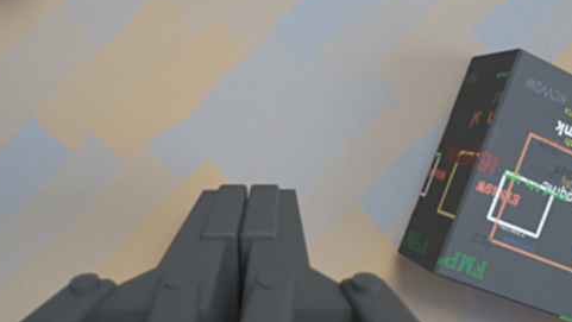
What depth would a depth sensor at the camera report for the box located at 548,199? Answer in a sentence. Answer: The camera is separated from the box located at 548,199 by 143mm.
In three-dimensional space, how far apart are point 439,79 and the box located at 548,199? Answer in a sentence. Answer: Between point 439,79 and the box located at 548,199, the distance is 48mm.
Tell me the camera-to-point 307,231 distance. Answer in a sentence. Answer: The camera sees point 307,231 at a depth of 153mm.
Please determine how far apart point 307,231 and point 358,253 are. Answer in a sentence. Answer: Going straight from point 307,231 to point 358,253 covers 19mm.
